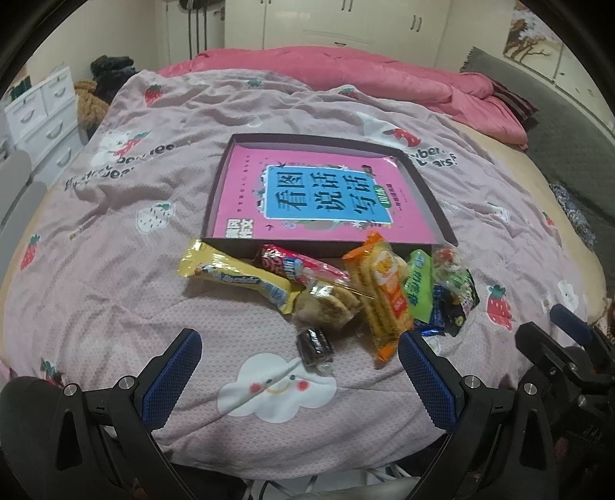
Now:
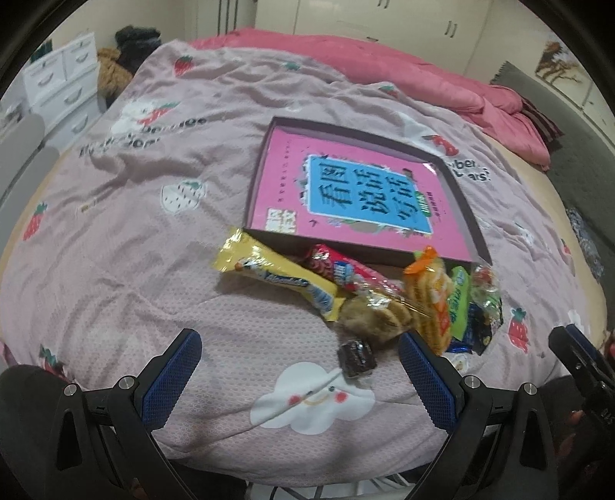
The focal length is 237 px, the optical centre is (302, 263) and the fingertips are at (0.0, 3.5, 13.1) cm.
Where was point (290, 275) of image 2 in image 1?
[242, 274]
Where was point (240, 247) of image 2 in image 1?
[199, 254]
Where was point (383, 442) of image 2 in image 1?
[355, 430]
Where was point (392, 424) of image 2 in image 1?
[360, 411]
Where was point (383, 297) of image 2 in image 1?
[327, 284]
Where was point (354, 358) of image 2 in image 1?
[309, 346]
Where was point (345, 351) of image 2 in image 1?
[300, 340]
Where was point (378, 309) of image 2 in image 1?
[321, 296]
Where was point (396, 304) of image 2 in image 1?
[340, 290]
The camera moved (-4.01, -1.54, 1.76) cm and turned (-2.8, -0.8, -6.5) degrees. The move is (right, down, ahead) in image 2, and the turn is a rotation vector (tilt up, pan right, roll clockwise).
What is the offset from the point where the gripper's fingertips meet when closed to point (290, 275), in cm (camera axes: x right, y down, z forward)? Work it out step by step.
Same point in image 1: (242, 274)
Lens distortion: small
Without the rotation = (242, 274) rotated by (2.8, 0.8, 6.5) degrees = (245, 256)
Shift in x = 245 − 290 = -45 px
Pixels from centre = 245 − 302 = -57 px
Depth = (focal length × move right − pixels from centre × move ahead) / shift = (237 × (-4.01) − (-57) × 1.76) / (-45) = (-950.37 − (-100.32)) / (-45) = -850.05 / (-45) = 18.9 cm
Right of the camera = (x − centre x) × depth / focal length = (290 − 302) × 18.9 / 237 = -1.0 cm
Down from the camera = (y − centre y) × depth / focal length = (275 − 263) × 18.9 / 237 = 1.0 cm
From the fingertips = (right, down, depth) − fingertips = (-1.0, 1.0, 18.9) − (0.0, 3.5, 13.1) = (-1.0, -2.5, 5.8) cm
If I closed now, would that point be between the fingertips? no
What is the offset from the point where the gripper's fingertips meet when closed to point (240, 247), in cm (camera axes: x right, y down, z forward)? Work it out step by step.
Same point in image 1: (199, 254)
Lens distortion: too large to triangulate
Estimated depth ≈ 18.6 cm
Right of the camera = (x − centre x) × depth / focal length = (240 − 302) × 18.6 / 237 = -4.9 cm
Down from the camera = (y − centre y) × depth / focal length = (247 − 263) × 18.6 / 237 = -1.3 cm
From the fingertips = (right, down, depth) − fingertips = (-4.9, -1.3, 18.6) − (0.0, 3.5, 13.1) = (-4.9, -4.8, 5.5) cm
If I closed now, would that point be between the fingertips? no
